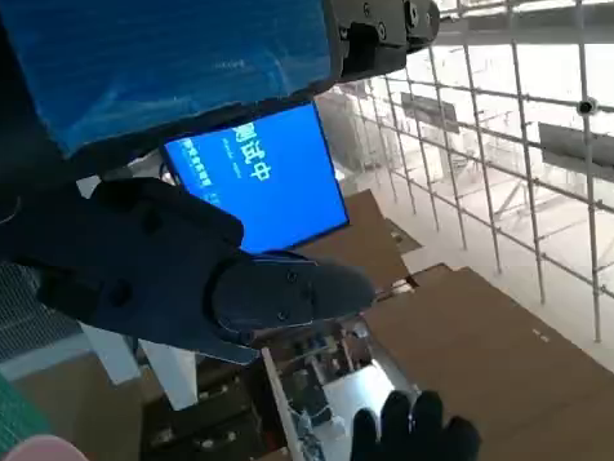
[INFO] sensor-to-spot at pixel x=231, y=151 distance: 46.1 in
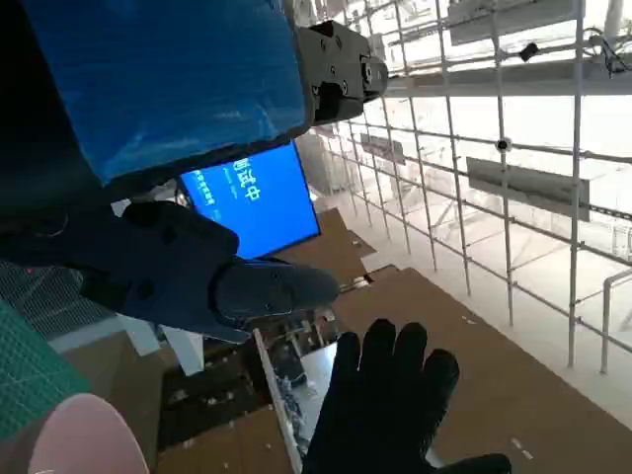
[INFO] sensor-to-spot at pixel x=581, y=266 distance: 108.2 in
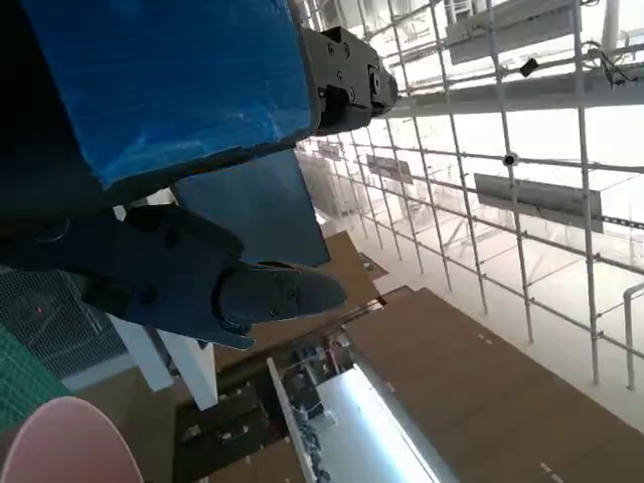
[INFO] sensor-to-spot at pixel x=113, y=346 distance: 49.6 in
